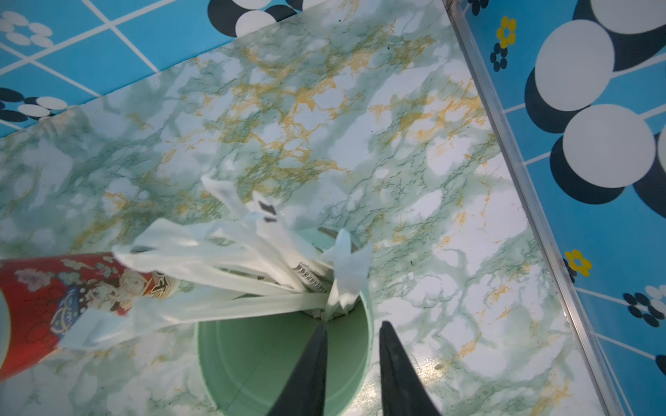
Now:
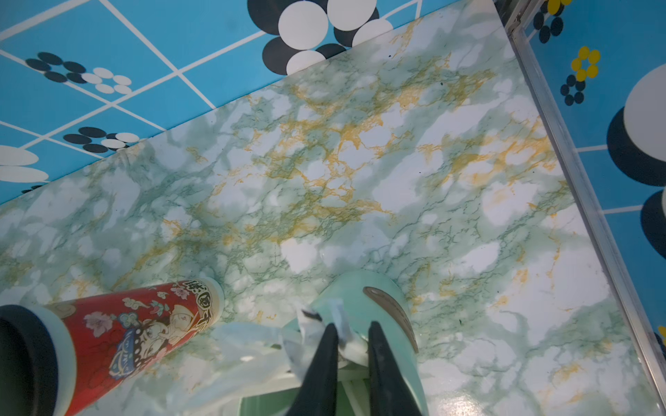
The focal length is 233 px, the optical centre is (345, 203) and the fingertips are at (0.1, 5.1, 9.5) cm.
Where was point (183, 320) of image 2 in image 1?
[135, 284]
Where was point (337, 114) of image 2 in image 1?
[291, 77]
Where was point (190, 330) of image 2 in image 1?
[145, 296]
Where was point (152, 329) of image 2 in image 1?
[99, 289]
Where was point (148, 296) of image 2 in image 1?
[92, 260]
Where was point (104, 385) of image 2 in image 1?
[45, 342]
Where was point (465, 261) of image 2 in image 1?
[414, 209]
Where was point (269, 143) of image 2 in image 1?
[221, 107]
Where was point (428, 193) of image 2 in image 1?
[379, 150]
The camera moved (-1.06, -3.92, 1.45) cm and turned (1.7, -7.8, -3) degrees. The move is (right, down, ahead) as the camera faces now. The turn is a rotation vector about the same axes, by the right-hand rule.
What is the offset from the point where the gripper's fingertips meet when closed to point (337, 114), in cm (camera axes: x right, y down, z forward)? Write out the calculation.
In image 1: (291, 77)
Lens distortion: small, but non-square pixels can throw off triangulation
Depth ~ 29.6 cm
Right of the camera ~ -1.0 cm
Down from the camera ~ -10.7 cm
From the fingertips = (right, down, depth) - fingertips = (-1.0, -10.7, 29.6) - (0.1, 5.1, 9.5) = (-1.1, -15.8, 20.1) cm
Between the fingers? no
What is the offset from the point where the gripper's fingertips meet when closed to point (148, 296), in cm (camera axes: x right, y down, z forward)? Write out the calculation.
In image 1: (92, 260)
Lens distortion: small
Without the rotation = (92, 260) rotated by (-1.7, 7.8, 3) degrees = (149, 249)
Parallax in y = 249 - 296 = -47 px
Pixels from centre = 249 - 203 = 46 px
Depth = (focal length * move down - pixels from centre * move ahead) / parallax = (233 * (-3.92) - 46 * 1.45) / (-47) = (-913.36 - 66.7) / (-47) = -980.06 / (-47) = 20.9 cm
Right of the camera ~ -17.8 cm
Down from the camera ~ 7.8 cm
From the fingertips = (right, down, depth) - fingertips = (-17.8, 7.8, 20.9) - (0.1, 5.1, 9.5) = (-17.9, 2.7, 11.4) cm
Between the fingers? no
